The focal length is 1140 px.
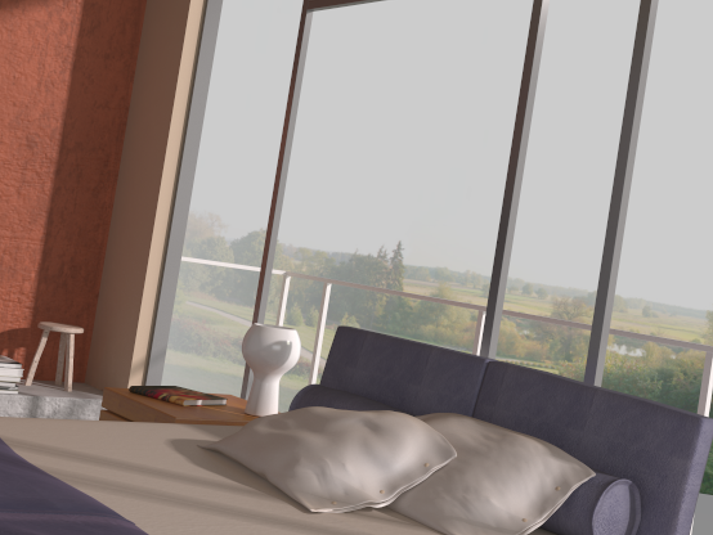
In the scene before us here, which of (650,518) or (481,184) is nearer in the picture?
(650,518)

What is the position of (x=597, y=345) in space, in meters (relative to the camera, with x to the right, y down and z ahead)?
(0.80, 0.26, 3.76)

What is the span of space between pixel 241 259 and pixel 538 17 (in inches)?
767

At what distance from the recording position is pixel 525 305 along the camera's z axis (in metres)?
22.9

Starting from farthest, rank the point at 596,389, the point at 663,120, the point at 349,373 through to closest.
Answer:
the point at 663,120 > the point at 349,373 > the point at 596,389

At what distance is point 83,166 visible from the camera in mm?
6649

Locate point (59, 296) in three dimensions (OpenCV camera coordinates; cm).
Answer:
(-167, 16, 665)

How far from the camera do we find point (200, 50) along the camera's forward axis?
20.7ft

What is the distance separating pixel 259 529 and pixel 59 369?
4.18m

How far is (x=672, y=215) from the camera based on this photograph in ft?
74.5

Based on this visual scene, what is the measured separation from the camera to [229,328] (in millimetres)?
23392

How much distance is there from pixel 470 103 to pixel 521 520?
20714 mm

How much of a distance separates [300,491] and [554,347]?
66.9ft

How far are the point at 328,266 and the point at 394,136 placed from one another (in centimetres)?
295

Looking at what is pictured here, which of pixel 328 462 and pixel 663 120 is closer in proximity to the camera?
pixel 328 462

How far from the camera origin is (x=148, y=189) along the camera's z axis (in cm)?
641

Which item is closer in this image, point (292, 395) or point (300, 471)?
point (300, 471)

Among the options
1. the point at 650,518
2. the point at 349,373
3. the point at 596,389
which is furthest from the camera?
the point at 349,373

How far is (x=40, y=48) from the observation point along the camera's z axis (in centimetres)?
645

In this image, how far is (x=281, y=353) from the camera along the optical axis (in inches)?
169

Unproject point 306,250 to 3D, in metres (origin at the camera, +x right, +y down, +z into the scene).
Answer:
(-0.99, -0.35, 23.29)

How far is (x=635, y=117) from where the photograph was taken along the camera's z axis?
3749 mm

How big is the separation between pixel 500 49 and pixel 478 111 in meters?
1.34
